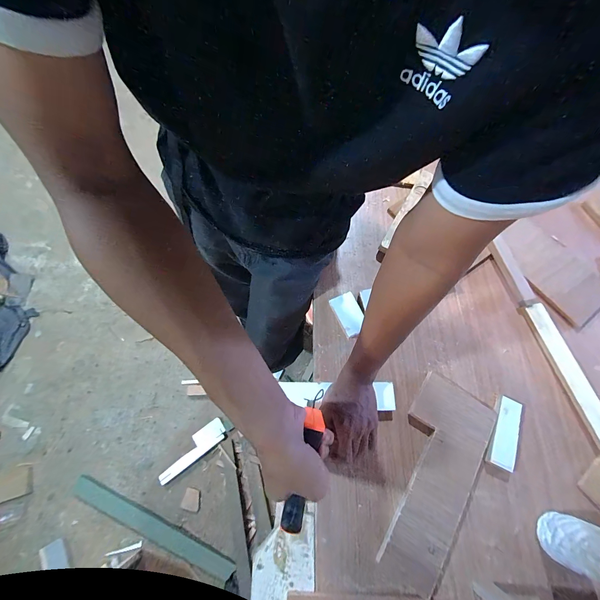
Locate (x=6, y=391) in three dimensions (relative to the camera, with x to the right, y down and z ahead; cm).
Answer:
(-114.1, 35.5, 112.1)

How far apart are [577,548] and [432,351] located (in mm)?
305

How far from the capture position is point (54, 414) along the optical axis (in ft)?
3.641

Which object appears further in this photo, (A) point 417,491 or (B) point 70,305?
(B) point 70,305

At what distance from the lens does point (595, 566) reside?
1.196 feet

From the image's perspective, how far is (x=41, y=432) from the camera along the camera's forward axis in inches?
42.35

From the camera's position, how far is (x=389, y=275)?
0.311 m

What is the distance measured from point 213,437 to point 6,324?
0.984 m

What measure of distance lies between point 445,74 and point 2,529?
5.226 ft

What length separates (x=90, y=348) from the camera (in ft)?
4.079

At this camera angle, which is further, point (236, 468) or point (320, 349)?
point (236, 468)

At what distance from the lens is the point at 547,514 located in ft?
1.438

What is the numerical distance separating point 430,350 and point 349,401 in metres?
0.206

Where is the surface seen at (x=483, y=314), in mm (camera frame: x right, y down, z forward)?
(362, 28, 568)

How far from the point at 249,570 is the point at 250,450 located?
13.65 inches

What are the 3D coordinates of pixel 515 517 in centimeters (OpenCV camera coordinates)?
(33.5, 33.7, 44.7)

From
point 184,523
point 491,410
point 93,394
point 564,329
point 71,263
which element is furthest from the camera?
point 71,263

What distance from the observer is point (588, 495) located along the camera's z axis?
1.511 ft

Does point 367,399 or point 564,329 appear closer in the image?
point 367,399

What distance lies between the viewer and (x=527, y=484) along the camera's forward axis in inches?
18.22

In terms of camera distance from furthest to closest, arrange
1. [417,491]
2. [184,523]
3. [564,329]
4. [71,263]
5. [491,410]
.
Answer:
[71,263] > [184,523] > [564,329] > [491,410] > [417,491]

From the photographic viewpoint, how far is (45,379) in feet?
3.838

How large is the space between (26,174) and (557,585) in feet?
8.199
